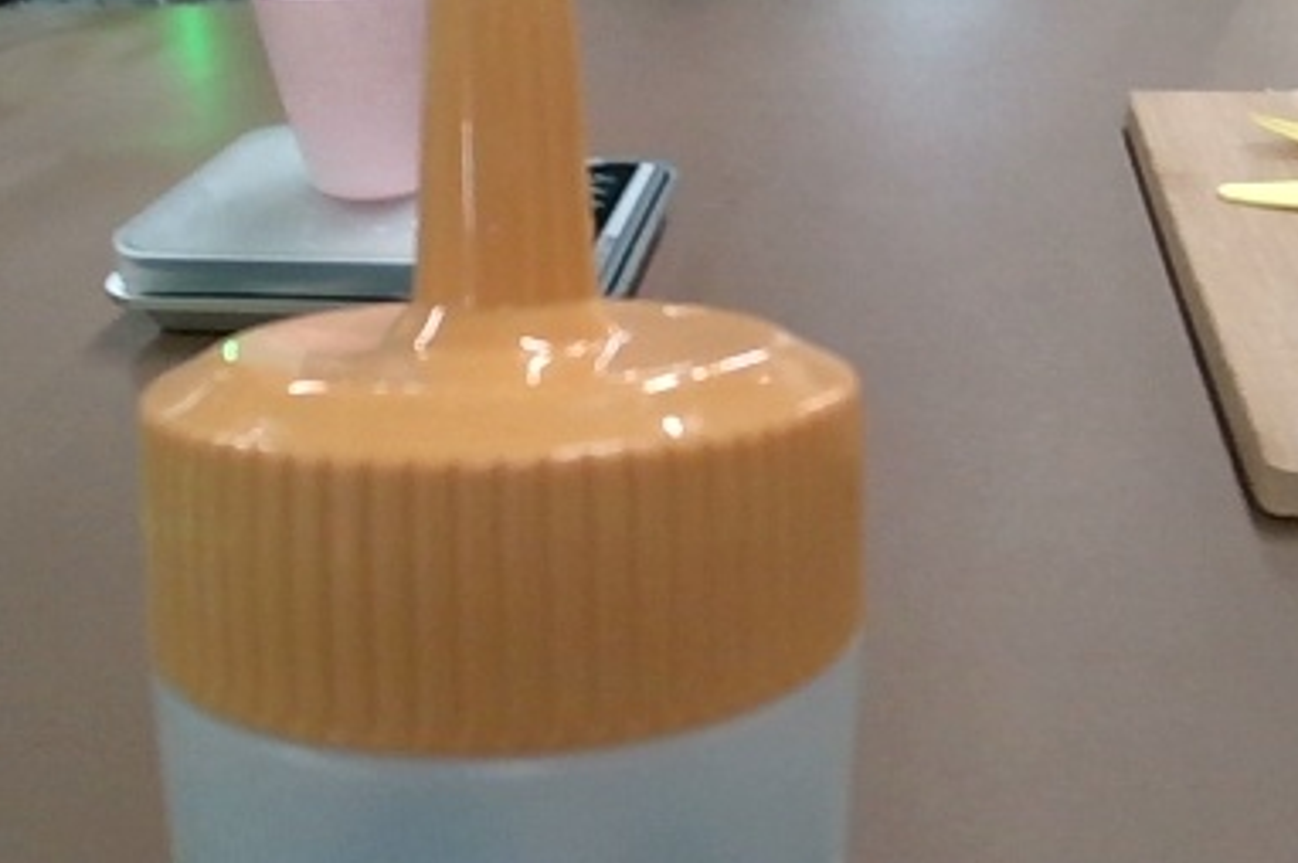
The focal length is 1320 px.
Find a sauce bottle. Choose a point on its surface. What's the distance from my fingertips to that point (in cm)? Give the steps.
Where the fingertips would meet: pixel (570, 807), depth ≈ 16.4 cm
Sauce bottle: pixel (504, 667), depth ≈ 7.6 cm
Ahead = object depth - fingertip depth = 7.6 - 16.4 = -8.8 cm
Right of the fingertips ≈ 0.2 cm
Down from the fingertips ≈ -4.0 cm
Straight-line distance = √(ahead² + right² + down²) = √((-8.8)² + 0.2² + (-4.0)²) = 9.7 cm
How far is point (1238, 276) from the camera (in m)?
0.461
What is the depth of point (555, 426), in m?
0.079
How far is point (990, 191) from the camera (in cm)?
58.1
